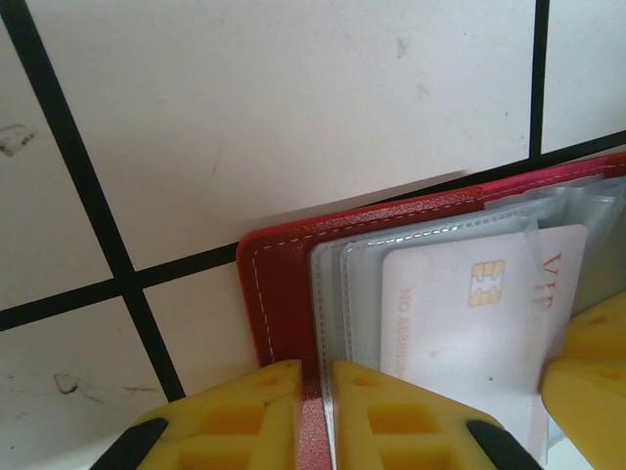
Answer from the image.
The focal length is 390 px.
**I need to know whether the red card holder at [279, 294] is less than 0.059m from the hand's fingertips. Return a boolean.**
true

